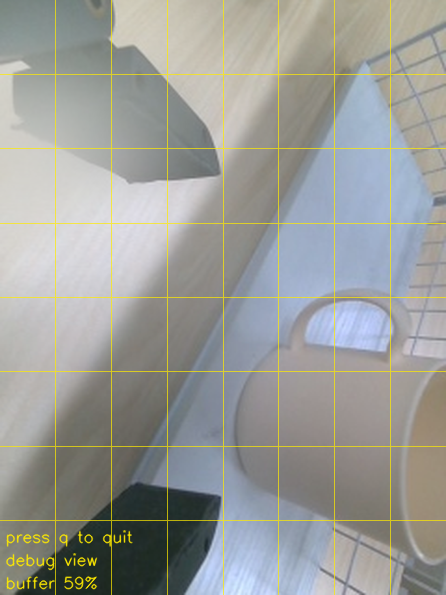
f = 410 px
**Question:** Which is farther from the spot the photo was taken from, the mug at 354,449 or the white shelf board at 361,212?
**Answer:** The white shelf board, I'd say.

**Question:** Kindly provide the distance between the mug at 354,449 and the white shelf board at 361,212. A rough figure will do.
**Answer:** About 0.20 meters apart.

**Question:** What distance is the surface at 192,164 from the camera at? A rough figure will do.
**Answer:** It's 0.09 meters away.

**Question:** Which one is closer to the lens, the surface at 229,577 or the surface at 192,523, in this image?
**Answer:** It looks like the surface at 192,523 is nearer.

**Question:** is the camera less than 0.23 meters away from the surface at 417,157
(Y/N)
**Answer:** N

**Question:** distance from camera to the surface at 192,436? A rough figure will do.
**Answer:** That's 0.19 meters.

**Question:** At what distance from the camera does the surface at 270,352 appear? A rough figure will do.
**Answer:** 0.23 meters.

